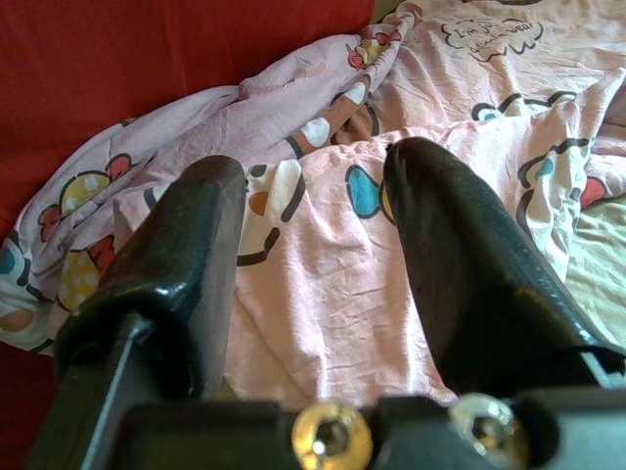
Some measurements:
> When you look at this picture and think about how far things are from the camera, which would you say is nearer, the spot at pixel <99, 166> or the spot at pixel <138, 321>?
the spot at pixel <138, 321>
> Determine whether the spot at pixel <318, 72> or the spot at pixel <344, 370> is closer to the camera.
the spot at pixel <344, 370>
> Guess how far the spot at pixel <194, 114> is from the lens. A rough figure will do.
~51 cm
> Is distance camera to the spot at pixel <261, 45> smaller than 130 cm?
yes
> Check whether the distance from the camera to the spot at pixel <366, 384> exceeds 51 cm.
no
> How much is the distance from the spot at pixel <344, 370> to the spot at pixel <366, 384>? A rough figure will do.
~2 cm
